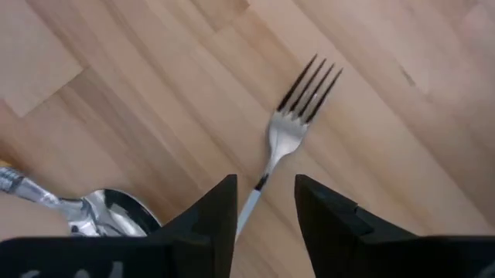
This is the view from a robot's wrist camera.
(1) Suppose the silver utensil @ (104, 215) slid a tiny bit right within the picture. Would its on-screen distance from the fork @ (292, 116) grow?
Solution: no
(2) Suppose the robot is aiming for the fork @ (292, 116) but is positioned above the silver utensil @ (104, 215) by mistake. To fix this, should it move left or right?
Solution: right
